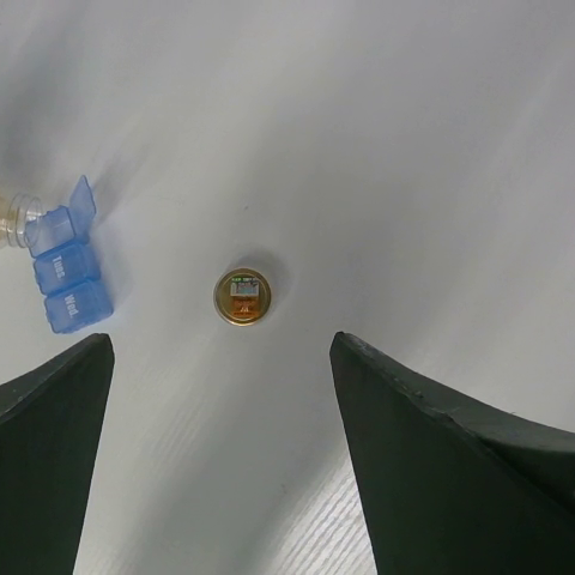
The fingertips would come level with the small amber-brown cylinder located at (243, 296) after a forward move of 10.6 cm.
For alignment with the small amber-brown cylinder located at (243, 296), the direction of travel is right.
